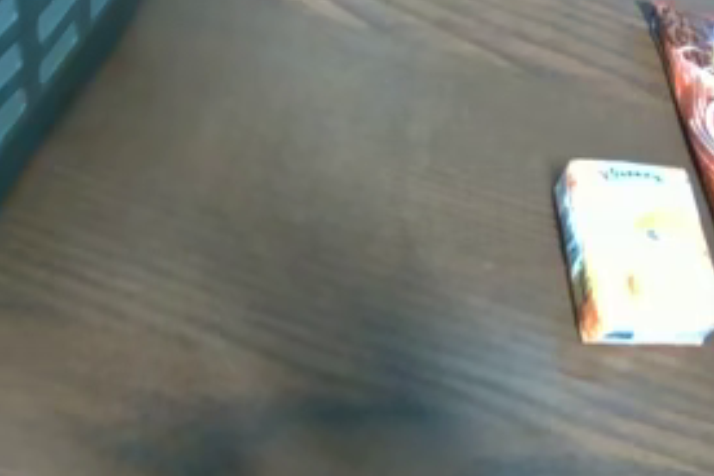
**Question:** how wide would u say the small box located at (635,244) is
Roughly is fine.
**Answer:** approximately 56 mm

